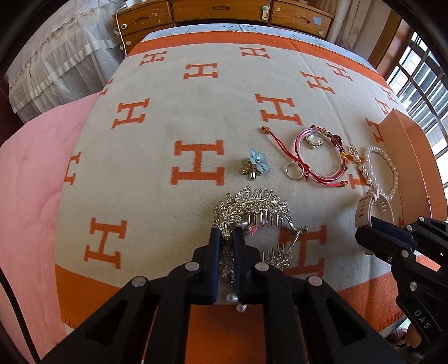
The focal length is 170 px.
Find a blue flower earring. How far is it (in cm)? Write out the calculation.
Pixel: (254, 165)
Opposite edges: (247, 174), (263, 154)
Size in pixels = sqrt((263 - 247)**2 + (174 - 154)**2) = 26 px
Physical size ~ 2.2 cm
Distance = focal length * physical size / size in pixels = 170 * 2.2 / 26 = 14.4 cm
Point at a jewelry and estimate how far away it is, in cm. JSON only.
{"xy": [333, 139], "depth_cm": 15.0}
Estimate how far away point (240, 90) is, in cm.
17.9
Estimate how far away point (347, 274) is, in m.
0.113
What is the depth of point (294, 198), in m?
0.137
